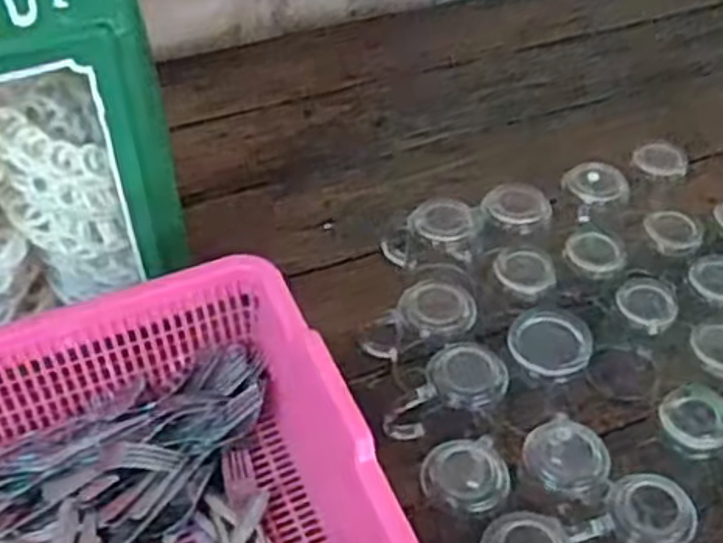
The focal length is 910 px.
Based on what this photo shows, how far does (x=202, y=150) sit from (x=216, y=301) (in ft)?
1.10

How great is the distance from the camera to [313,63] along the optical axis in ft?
3.52

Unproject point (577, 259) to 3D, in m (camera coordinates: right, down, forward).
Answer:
(0.185, -0.010, 0.770)

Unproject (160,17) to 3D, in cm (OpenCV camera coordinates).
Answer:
(-23.9, -30.2, 114.4)

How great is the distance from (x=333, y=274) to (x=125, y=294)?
8.35 inches

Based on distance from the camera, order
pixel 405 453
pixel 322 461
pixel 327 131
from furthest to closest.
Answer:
1. pixel 327 131
2. pixel 405 453
3. pixel 322 461

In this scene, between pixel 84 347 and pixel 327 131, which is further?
pixel 327 131

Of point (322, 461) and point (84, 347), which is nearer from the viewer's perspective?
point (322, 461)

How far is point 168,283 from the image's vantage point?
0.75 meters

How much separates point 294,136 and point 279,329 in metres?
0.39

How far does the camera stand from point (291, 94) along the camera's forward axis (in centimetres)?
105.0

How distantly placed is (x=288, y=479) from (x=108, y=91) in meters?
0.31

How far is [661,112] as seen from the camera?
3.586 ft

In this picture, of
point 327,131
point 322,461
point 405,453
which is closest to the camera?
point 322,461

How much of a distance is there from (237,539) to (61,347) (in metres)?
0.21

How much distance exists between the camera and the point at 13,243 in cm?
73.0

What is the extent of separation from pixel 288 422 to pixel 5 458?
0.21 metres

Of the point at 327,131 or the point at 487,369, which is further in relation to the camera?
the point at 327,131

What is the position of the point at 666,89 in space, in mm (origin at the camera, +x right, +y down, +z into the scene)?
(368, -218, 1093)

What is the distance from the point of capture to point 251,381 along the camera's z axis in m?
0.72

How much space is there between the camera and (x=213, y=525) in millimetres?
659

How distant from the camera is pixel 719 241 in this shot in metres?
0.79

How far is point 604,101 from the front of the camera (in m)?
1.12
